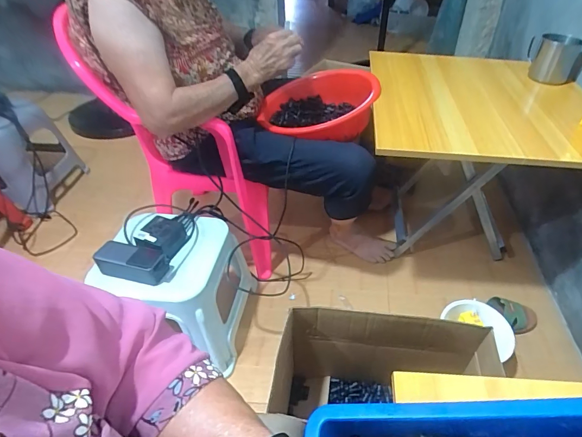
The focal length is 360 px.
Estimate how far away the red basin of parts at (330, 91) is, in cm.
101.5
